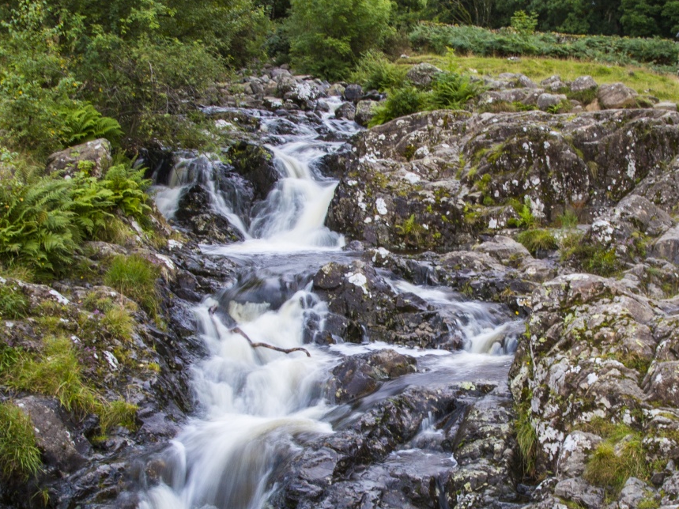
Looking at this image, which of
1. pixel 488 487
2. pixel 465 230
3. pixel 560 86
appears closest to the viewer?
pixel 488 487

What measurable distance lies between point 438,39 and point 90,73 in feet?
78.2

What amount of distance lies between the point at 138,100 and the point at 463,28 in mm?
28964

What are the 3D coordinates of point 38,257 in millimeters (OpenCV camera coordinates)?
(-4295, 102, 11740)

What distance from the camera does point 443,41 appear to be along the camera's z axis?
3828 cm

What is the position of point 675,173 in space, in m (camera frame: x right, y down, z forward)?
(7.22, -1.75, 15.34)

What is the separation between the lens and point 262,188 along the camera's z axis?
19.3 m

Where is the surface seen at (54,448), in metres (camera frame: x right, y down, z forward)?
(-3.23, 2.28, 9.03)

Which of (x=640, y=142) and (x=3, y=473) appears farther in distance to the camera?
(x=640, y=142)

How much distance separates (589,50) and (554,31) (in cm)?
1781

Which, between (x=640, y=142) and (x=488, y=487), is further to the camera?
(x=640, y=142)

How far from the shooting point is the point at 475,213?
17.0 m

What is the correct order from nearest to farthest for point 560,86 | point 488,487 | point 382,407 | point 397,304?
point 488,487 < point 382,407 < point 397,304 < point 560,86

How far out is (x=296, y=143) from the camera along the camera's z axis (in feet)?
71.9

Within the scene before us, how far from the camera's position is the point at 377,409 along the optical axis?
1021 centimetres

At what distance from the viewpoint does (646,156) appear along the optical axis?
663 inches

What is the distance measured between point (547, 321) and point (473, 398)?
1.52 metres

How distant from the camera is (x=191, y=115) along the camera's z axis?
18504 millimetres

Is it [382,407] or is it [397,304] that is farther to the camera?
[397,304]

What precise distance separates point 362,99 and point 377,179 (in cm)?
1060

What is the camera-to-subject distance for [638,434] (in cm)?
762

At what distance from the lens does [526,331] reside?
1049 cm

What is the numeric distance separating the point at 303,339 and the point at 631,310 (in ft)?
19.0
